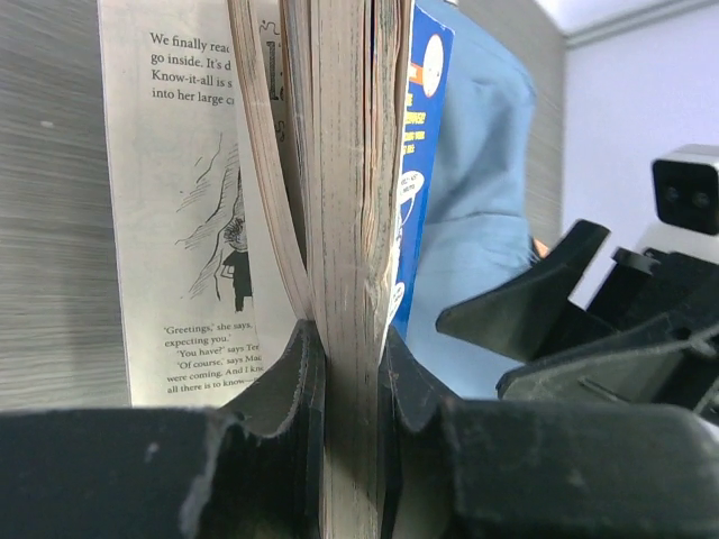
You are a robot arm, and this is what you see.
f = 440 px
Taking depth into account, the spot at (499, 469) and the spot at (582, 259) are 0.27 m apart.
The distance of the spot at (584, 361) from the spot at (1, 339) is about 0.29 m.
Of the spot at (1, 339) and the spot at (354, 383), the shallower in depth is the spot at (354, 383).
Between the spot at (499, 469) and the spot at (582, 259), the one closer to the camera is the spot at (499, 469).
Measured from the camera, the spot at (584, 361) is 0.19 m away.
